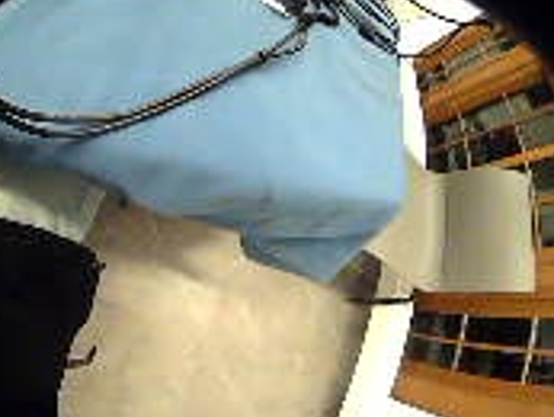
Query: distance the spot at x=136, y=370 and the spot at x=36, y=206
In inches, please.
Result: 32 inches.
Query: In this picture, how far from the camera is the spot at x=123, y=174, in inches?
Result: 6 inches.
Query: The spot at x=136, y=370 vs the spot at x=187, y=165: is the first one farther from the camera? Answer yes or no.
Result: Yes.
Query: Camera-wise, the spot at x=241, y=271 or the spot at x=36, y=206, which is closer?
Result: The spot at x=36, y=206.
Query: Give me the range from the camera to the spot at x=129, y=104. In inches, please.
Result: 5 inches.
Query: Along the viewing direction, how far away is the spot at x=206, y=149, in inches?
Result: 6 inches.
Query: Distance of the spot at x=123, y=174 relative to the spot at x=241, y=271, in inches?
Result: 34 inches.
